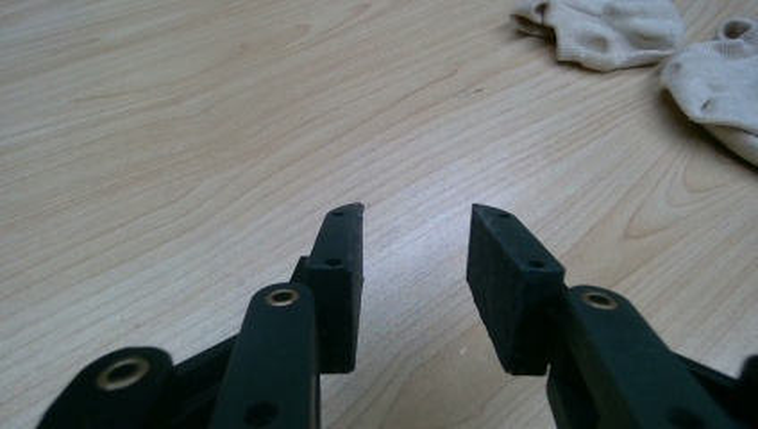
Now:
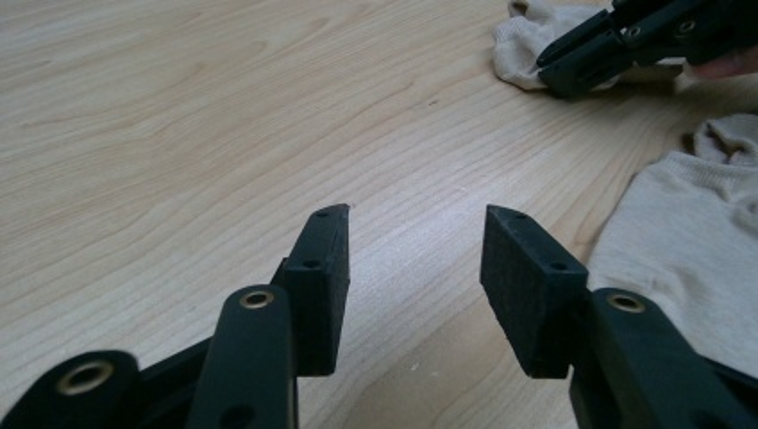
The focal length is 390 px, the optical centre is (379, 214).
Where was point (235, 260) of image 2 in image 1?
[282, 237]
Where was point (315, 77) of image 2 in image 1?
[358, 61]
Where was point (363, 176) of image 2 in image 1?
[409, 160]
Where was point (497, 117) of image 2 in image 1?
[544, 106]
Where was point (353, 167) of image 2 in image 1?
[398, 151]
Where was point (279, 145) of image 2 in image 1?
[324, 127]
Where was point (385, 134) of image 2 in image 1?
[430, 120]
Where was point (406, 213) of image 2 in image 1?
[453, 199]
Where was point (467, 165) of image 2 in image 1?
[514, 153]
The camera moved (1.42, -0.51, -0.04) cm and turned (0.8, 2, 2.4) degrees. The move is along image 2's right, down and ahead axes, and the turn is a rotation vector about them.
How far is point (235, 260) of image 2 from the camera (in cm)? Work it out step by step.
Match in image 1: (282, 237)
Lens distortion: small
Corrected for the turn = (282, 237) rotated by (-0.8, -2, -2.4) degrees = (268, 247)
Parallax in x = 268 - 235 = 33 px
Pixels from centre = 268 - 379 = -111 px
Depth = (focal length * move right - pixels from centre * move ahead) / parallax = (390 * 1.42 - (-111) * (-0.04)) / 33 = (553.8 - 4.44) / 33 = 549.36 / 33 = 16.6 cm
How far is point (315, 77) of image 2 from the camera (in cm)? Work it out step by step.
Match in image 1: (358, 61)
Lens distortion: small
Corrected for the turn = (358, 61) rotated by (-0.8, -2, -2.4) degrees = (338, 68)
Parallax in x = 338 - 315 = 23 px
Pixels from centre = 338 - 379 = -41 px
Depth = (focal length * move right - pixels from centre * move ahead) / parallax = (390 * 1.42 - (-41) * (-0.04)) / 23 = (553.8 - 1.64) / 23 = 552.16 / 23 = 24.0 cm
